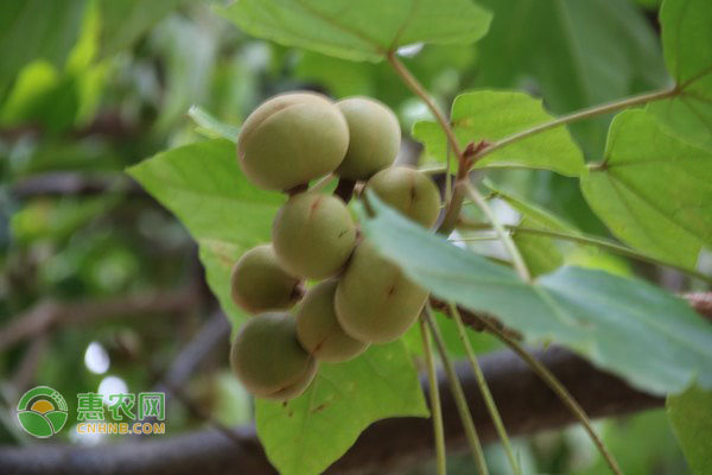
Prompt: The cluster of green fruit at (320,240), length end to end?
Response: 0.134 meters

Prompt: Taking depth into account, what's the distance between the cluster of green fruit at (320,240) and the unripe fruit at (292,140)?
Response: 0.049 meters

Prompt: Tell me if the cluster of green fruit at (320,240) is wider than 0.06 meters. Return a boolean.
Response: True

